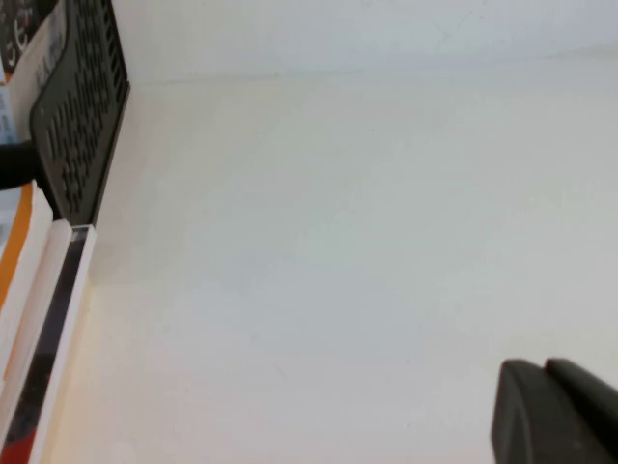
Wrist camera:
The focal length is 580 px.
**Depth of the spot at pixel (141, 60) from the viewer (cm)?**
Somewhere near 55 centimeters.

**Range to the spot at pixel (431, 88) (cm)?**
55 centimeters.

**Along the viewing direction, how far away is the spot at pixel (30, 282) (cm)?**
Close to 27 centimeters.

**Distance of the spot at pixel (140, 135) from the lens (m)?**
That's 0.49 meters.

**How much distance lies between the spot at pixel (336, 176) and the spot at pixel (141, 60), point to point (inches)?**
Roughly 9 inches.

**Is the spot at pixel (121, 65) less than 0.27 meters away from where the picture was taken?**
No

